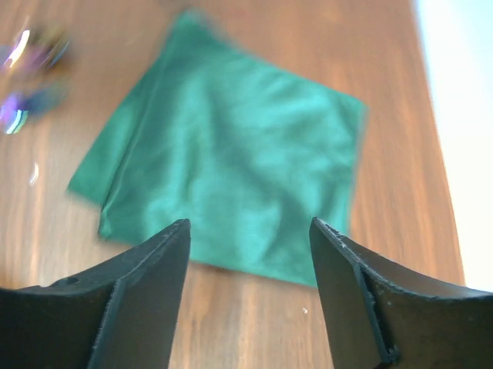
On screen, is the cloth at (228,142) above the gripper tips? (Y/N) Y.
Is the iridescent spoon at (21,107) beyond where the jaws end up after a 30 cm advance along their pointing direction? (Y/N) N.
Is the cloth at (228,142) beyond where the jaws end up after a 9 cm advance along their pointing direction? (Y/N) Y.
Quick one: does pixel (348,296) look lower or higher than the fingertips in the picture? In the picture, pixel (348,296) appears lower than the fingertips.
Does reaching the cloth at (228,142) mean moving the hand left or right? Left, that's it.
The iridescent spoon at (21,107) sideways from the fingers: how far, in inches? 8.4 in left or so.
